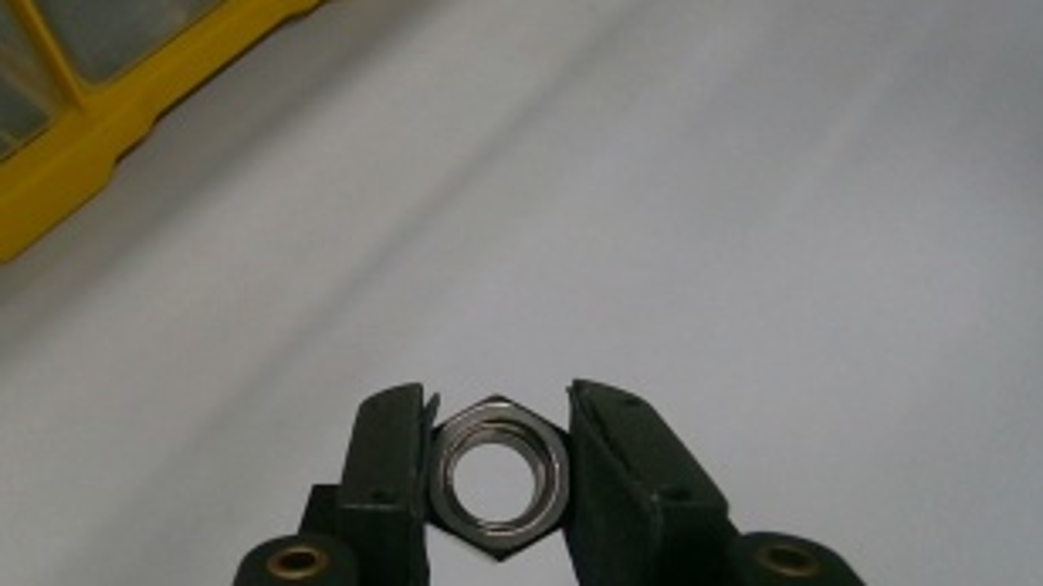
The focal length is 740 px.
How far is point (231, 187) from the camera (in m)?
0.287
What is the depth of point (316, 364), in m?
0.251
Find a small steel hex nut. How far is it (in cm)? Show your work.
Position in the image: (496, 421)
Opposite edges: (464, 541), (530, 411)
Apparent span = sqrt((530 - 464)**2 + (541 - 411)**2) = 146 px
Real span ~ 1.8 cm
Depth = focal length * real span / apparent span = 740 * 1.8 / 146 = 9.1 cm
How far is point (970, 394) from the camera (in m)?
0.236
